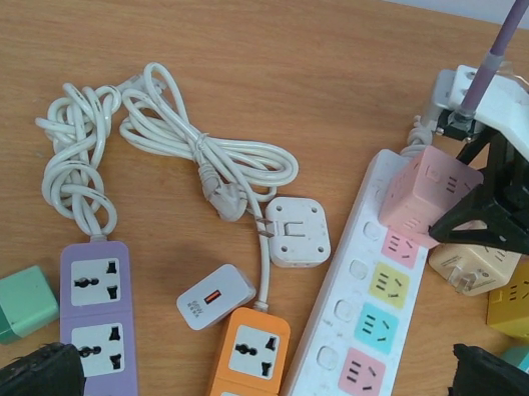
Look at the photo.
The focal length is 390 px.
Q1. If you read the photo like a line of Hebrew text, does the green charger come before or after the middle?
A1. after

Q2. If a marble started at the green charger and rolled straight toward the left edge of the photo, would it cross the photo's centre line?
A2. no

